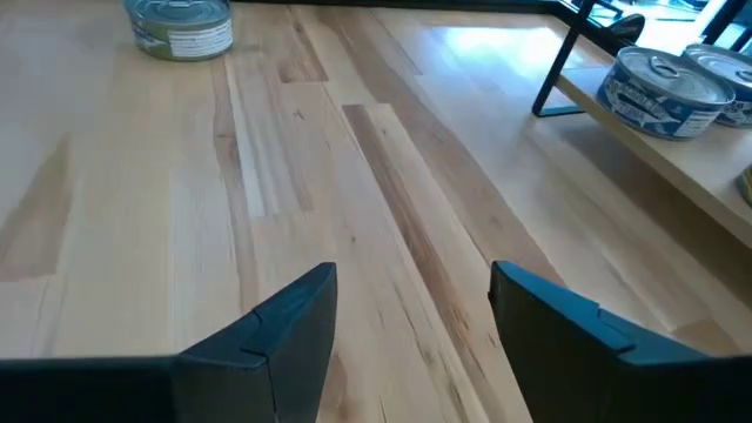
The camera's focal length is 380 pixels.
Question: Work out how much the end effector should move sideways and vertically to point at the silver lid at 653,66. Round it.
Answer: right 8 inches; up 2 inches

Question: How far must I push the gripper forward so the fingertips line up with the blue-and-white tin at 726,64? Round it.
Answer: 10 inches

Question: Can you tell me how I should move the hand, sideways, vertically and forward or back, to get to the silver-lidded tuna tin at 664,95? Round it.
Answer: right 7 inches; up 2 inches; forward 7 inches

Question: How far do I need to slide sideways to line up with the blue-and-white tin at 726,64? Round it.
Answer: right 11 inches

Question: how far do I still have to push forward to be even with the silver lid at 653,66
Round it.
Answer: 9 inches

Question: Which way, up or down in the wrist camera picture, should the jaws move so they point straight at the blue-and-white tin at 726,64?
Answer: up

